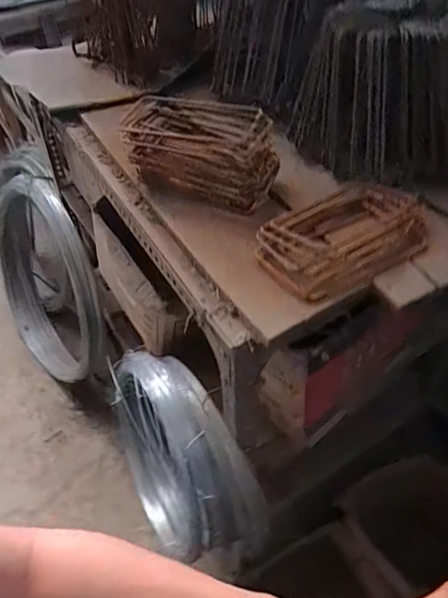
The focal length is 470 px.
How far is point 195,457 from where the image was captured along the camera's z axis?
2.360ft

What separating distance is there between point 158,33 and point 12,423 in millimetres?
1321

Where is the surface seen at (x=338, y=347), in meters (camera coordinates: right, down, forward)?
(0.154, 0.065, 0.639)

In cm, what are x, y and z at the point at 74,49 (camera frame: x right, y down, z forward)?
(-34.6, -57.7, 107.9)

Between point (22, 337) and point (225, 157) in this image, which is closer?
point (225, 157)

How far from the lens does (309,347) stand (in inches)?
24.50

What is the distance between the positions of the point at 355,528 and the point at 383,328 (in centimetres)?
78.9

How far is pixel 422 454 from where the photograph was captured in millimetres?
1259

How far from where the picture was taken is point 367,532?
1303 millimetres

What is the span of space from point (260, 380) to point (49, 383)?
4.195ft

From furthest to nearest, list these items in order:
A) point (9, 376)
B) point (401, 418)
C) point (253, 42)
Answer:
point (9, 376) → point (401, 418) → point (253, 42)

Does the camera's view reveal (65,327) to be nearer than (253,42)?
No

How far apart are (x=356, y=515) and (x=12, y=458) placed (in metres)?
1.10

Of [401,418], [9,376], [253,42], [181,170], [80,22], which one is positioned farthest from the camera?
[80,22]

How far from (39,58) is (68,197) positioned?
1.139ft

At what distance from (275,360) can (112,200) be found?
399mm

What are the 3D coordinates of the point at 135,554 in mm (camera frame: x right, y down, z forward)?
(-63, 182, 339)

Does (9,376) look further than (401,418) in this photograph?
Yes

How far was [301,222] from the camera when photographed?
647 mm

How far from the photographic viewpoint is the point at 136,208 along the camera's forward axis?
0.73 metres

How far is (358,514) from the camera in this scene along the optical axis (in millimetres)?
1306

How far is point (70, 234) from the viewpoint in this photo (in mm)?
1619

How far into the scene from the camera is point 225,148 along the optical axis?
2.140 ft
